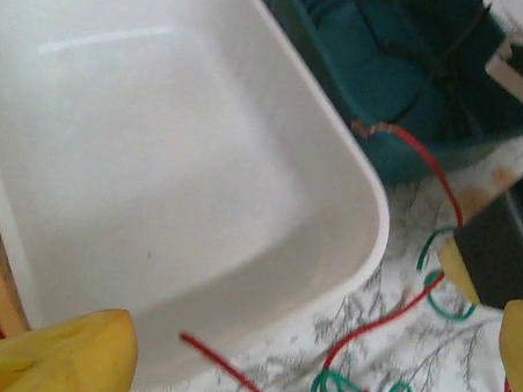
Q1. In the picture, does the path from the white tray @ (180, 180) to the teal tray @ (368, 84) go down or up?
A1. Up.

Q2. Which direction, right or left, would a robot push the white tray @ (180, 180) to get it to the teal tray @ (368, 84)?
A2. Right.

